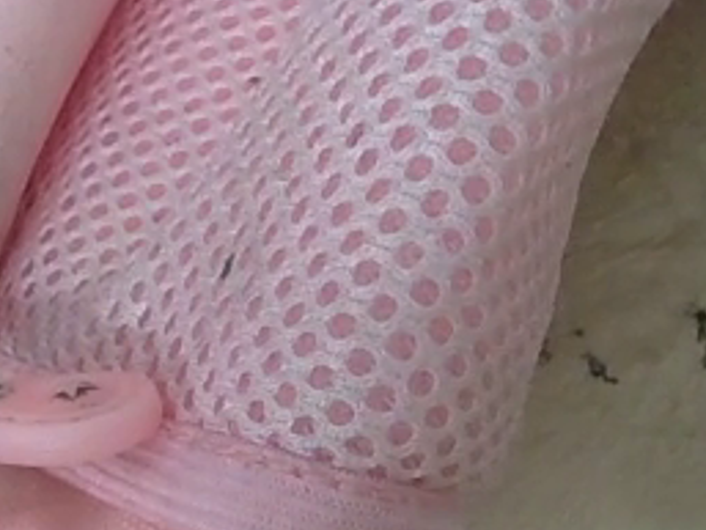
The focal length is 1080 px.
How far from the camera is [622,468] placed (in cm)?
14.7

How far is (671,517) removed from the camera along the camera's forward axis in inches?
5.60

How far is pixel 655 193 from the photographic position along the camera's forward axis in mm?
156

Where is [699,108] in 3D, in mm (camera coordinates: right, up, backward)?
(49, 22, -157)

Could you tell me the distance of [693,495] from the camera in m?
0.14

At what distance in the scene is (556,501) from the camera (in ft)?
0.49

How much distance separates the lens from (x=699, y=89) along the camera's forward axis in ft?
0.52

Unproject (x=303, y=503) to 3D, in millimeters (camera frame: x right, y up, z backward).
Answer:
(-4, -21, -91)

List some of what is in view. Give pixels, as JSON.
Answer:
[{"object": "mesh side pocket", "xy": [396, 146]}]

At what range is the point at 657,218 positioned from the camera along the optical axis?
15.5 centimetres

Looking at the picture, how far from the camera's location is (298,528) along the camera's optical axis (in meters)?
0.09
